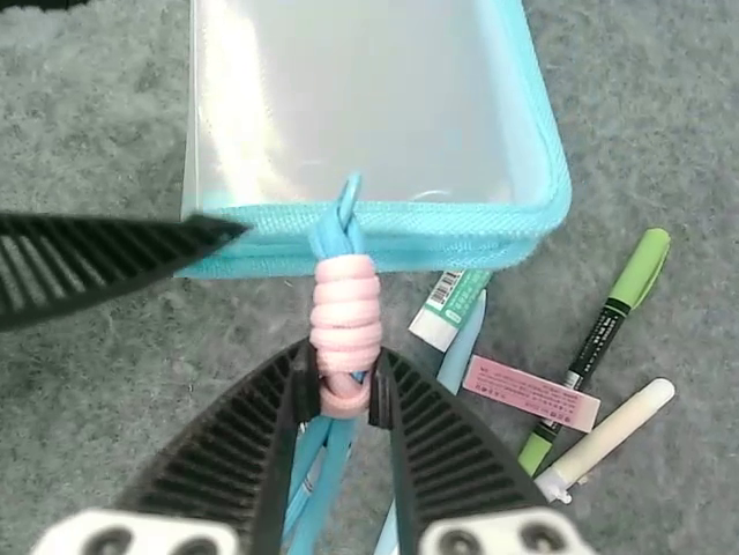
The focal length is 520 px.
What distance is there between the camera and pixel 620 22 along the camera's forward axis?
264 millimetres

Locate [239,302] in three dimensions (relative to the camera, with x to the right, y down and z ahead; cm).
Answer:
(-6.3, 1.1, 23.4)

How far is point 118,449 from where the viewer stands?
22.6 centimetres

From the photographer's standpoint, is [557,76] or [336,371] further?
[557,76]

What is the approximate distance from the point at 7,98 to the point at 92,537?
222mm

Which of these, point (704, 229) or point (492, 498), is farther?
point (704, 229)

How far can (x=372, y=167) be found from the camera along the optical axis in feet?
0.70

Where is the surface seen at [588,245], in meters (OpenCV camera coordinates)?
(0.103, -0.016, 0.258)

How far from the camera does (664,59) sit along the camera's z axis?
0.877 feet

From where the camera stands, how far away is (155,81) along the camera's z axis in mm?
229

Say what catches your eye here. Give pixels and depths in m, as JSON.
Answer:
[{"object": "white marker", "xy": [606, 444], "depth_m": 0.249}, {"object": "pink eraser", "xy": [531, 394], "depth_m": 0.234}, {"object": "green pen", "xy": [601, 330], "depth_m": 0.250}, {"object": "light blue pen", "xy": [456, 335], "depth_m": 0.238}]

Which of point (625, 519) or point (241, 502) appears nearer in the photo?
point (241, 502)

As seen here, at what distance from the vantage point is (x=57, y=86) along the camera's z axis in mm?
224

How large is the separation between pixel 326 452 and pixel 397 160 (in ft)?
0.42

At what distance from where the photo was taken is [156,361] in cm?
22.9

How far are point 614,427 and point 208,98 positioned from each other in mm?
242

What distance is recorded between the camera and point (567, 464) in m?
0.25

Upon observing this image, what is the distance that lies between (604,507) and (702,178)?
17.3cm
